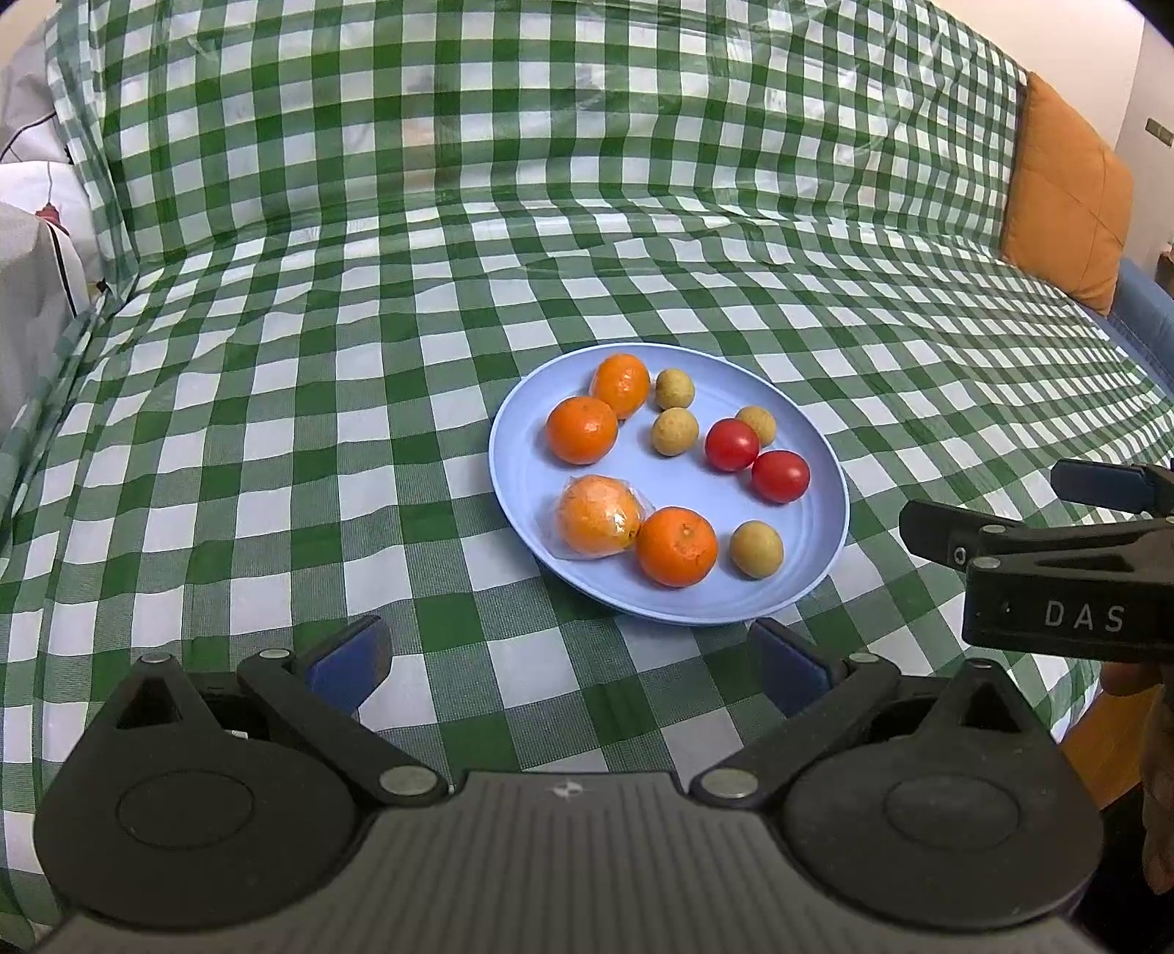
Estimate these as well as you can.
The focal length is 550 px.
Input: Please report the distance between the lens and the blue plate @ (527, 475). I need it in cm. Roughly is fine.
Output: 30 cm
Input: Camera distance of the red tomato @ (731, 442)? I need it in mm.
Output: 306 mm
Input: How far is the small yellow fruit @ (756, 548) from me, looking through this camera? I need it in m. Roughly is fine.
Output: 0.26 m
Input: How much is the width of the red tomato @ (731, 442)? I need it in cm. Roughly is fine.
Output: 3 cm
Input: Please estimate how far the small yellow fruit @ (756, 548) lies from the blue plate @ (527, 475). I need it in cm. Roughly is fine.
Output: 13 cm
